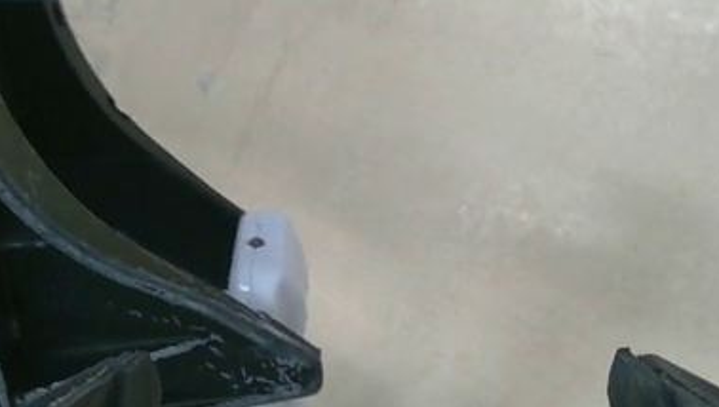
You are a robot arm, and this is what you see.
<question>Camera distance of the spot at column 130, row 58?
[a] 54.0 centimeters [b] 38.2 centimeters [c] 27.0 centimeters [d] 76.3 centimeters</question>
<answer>a</answer>
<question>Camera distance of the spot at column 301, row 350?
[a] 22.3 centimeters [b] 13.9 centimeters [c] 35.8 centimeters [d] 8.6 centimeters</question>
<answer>a</answer>
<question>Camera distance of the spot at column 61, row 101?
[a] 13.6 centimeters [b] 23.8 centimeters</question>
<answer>b</answer>
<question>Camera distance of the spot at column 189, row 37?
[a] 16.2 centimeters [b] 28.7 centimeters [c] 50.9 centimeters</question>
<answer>c</answer>
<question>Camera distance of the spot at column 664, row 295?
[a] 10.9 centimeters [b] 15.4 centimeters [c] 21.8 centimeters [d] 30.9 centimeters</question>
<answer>d</answer>
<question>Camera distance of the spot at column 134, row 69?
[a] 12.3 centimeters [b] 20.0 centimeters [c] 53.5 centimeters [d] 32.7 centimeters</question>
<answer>c</answer>
